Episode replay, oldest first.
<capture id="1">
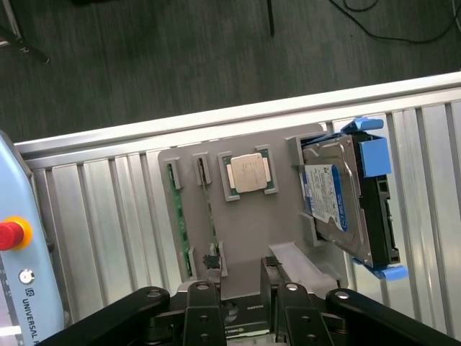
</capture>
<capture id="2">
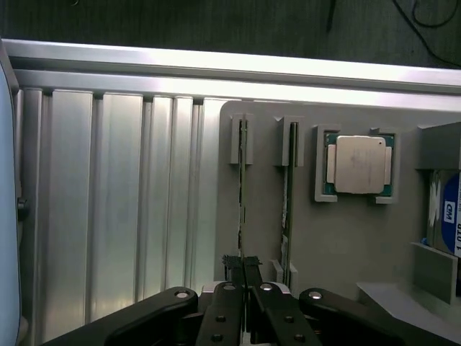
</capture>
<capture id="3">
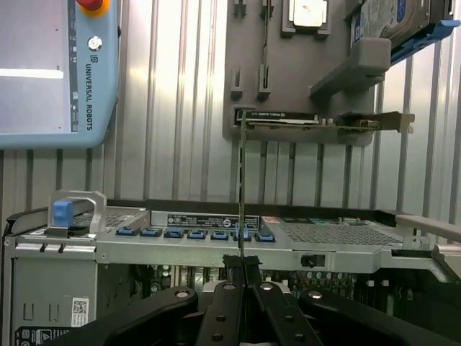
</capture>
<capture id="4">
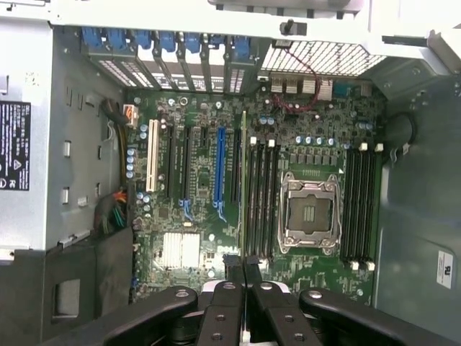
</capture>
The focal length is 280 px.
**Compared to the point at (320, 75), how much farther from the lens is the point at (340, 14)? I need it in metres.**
0.056 m.

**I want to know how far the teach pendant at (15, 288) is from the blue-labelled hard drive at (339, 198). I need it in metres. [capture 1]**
0.356 m.

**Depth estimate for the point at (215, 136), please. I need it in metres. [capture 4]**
0.352 m.

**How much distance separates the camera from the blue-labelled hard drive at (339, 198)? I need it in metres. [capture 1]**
0.243 m.

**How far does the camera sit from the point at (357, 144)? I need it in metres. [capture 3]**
0.393 m.

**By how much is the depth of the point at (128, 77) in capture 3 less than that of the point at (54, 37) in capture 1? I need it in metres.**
0.793 m.

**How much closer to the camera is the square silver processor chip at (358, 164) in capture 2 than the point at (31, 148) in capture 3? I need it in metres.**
0.136 m.

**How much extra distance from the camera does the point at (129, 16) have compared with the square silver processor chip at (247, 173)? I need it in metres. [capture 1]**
0.846 m.

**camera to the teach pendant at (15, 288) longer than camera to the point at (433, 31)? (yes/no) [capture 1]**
No.

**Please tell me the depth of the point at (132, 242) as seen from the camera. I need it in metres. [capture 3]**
0.224 m.

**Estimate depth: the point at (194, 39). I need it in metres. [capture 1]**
1.196 m.

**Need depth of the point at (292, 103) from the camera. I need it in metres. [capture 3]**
0.385 m.

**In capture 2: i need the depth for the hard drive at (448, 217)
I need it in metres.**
0.204 m.

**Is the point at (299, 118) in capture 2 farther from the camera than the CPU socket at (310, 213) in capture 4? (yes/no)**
No.

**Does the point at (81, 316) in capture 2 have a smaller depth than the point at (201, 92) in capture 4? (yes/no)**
Yes.

